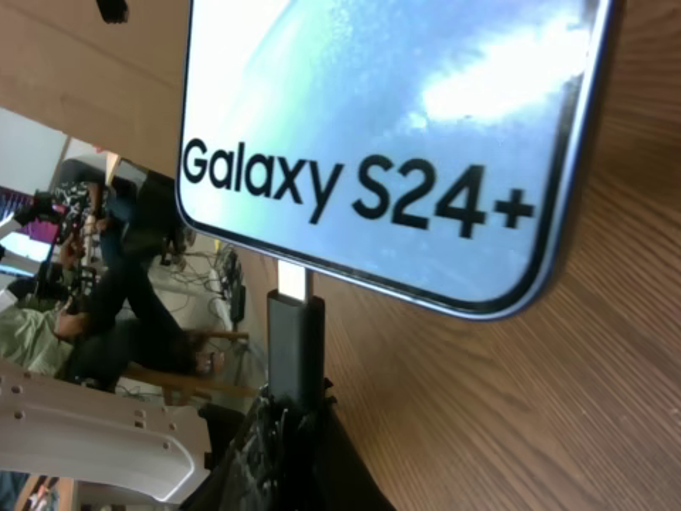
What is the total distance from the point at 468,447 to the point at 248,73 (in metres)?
0.375

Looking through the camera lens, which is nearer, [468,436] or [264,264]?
[468,436]

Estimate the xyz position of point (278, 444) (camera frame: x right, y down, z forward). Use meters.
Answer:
(-0.010, 0.029, 0.070)

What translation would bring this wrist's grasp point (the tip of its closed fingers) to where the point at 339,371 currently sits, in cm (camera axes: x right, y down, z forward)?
(0.6, 9.8, 43.4)

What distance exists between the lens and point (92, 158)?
310.3 cm

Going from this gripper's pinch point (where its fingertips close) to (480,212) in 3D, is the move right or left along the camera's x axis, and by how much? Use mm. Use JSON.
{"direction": "right", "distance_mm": 25}

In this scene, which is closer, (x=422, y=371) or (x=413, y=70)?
(x=413, y=70)

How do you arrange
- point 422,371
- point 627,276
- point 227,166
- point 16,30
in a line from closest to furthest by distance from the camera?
point 227,166, point 627,276, point 422,371, point 16,30

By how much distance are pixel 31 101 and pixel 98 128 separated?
9.8cm

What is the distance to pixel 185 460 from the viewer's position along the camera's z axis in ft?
1.180

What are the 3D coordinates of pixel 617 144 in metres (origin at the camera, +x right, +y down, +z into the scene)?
(0.207, -0.084, 0.360)

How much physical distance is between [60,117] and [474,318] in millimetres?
797

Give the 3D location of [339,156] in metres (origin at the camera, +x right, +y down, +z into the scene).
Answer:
(0.000, -0.015, 0.069)

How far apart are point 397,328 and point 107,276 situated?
1678 millimetres

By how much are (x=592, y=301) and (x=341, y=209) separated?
0.327m

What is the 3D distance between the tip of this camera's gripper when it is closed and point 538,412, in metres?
0.305

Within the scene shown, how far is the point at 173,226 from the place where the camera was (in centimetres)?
311.5

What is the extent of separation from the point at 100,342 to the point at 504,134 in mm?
1831

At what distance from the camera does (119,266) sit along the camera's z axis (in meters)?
1.851

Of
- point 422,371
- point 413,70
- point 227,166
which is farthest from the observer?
point 422,371

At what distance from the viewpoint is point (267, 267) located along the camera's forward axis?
0.729 metres

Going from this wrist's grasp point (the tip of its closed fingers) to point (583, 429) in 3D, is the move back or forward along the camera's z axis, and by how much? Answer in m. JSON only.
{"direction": "forward", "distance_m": 0.226}

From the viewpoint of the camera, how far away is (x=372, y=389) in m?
0.481

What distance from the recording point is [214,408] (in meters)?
0.420

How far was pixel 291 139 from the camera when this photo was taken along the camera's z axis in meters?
0.074

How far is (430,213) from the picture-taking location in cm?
6.2

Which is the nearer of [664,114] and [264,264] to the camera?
[664,114]
